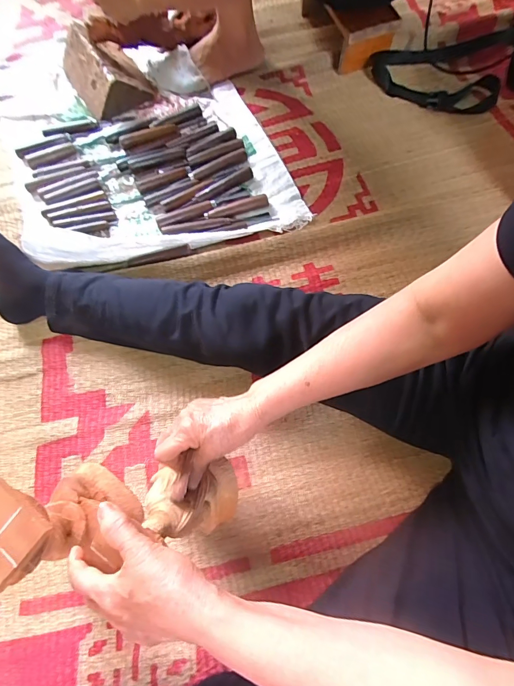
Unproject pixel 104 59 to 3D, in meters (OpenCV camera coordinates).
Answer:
(-0.283, -0.526, 0.677)

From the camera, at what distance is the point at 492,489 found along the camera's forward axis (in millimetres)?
342

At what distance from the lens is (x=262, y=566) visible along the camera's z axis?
1.524ft

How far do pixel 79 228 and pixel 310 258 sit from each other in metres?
0.405

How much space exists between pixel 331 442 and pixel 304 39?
2.706ft

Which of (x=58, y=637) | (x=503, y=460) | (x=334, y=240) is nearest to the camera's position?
(x=503, y=460)

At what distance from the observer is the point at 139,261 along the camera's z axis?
0.608 m

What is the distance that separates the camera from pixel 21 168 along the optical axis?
26.80 inches

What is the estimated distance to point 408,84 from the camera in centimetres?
72.4

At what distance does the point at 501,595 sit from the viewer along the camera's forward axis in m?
0.350

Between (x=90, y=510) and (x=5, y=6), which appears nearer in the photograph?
(x=90, y=510)

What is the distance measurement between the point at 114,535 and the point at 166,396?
26.0 centimetres

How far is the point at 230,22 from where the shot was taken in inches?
25.85

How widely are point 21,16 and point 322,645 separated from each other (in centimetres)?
122.8

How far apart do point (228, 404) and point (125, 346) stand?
251 millimetres

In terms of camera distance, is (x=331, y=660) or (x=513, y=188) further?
(x=513, y=188)

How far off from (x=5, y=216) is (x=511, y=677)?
865 mm

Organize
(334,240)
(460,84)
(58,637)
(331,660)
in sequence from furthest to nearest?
(460,84)
(334,240)
(58,637)
(331,660)

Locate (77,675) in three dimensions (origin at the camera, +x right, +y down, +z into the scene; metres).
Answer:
(-0.209, 0.386, 0.424)

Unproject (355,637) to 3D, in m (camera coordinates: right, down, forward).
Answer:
(0.070, 0.208, 0.258)

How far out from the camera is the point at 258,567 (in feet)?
1.526

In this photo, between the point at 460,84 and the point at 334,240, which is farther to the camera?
the point at 460,84

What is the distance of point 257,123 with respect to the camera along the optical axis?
70.3cm
